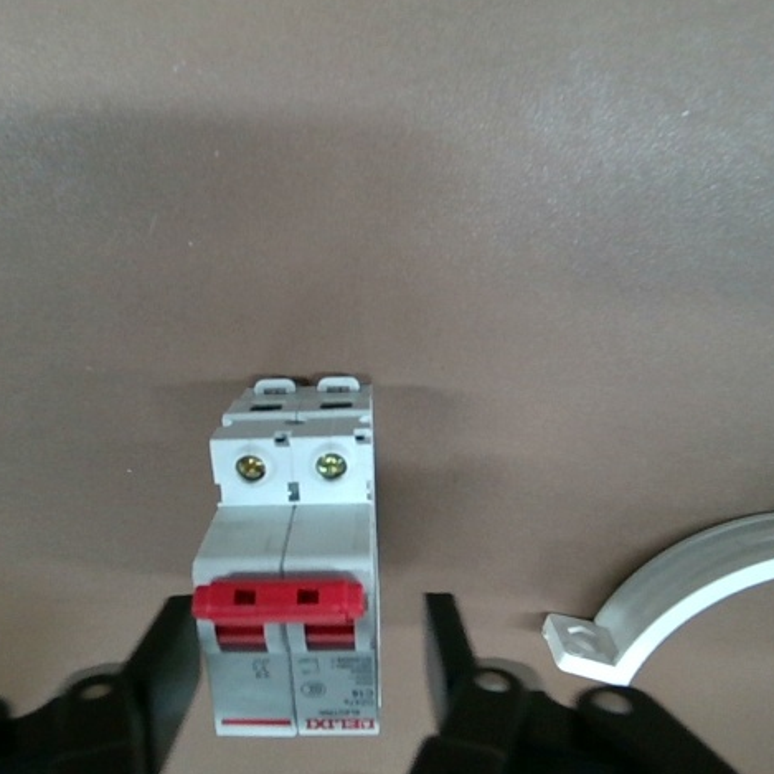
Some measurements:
[request] What vertical jog, in the gripper frame, puts the fingertips in line with the circuit breaker seen at (289, 571)?
[reply] 3.1 cm up
